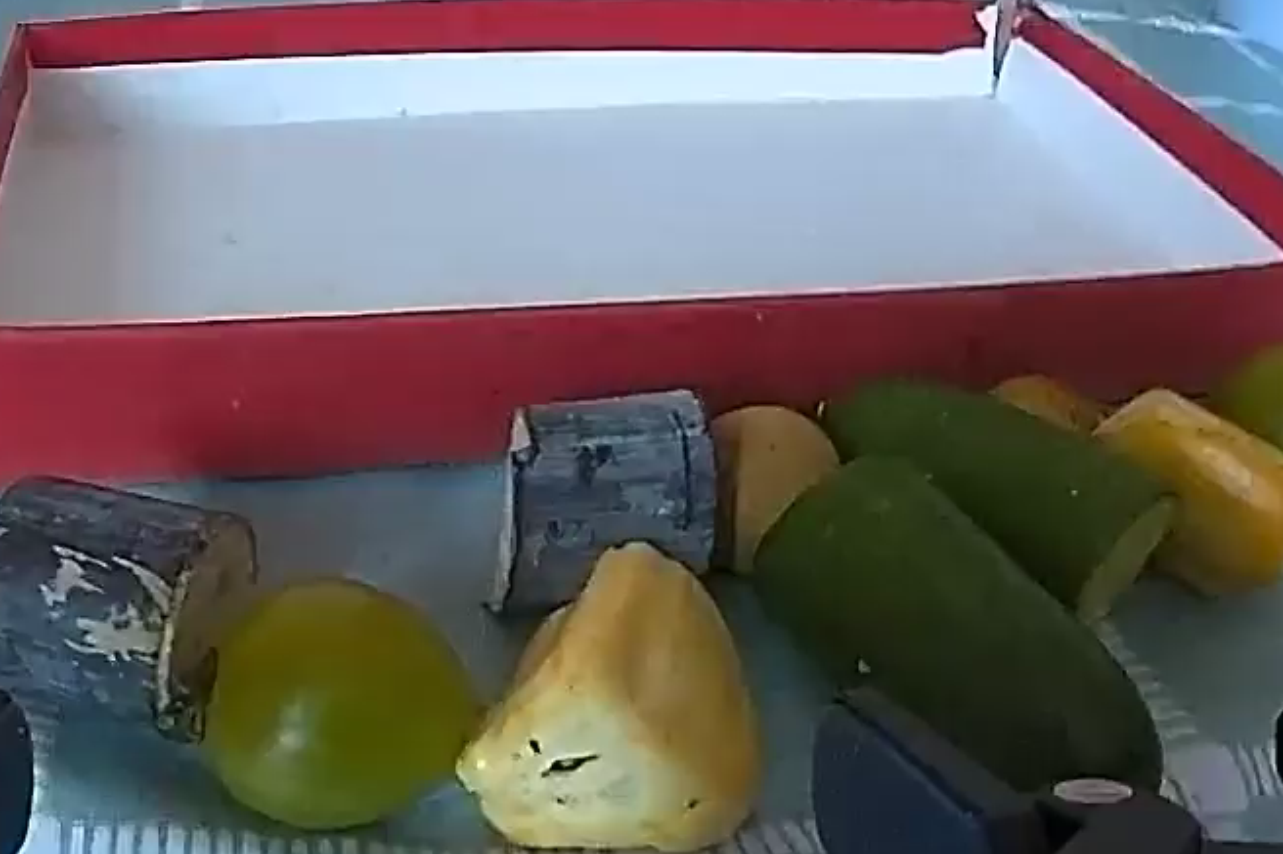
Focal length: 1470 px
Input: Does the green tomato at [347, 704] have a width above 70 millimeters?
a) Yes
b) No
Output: b
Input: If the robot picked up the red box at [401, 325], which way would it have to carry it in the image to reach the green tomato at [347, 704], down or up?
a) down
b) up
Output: a
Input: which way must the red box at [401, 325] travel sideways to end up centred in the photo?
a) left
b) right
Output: b
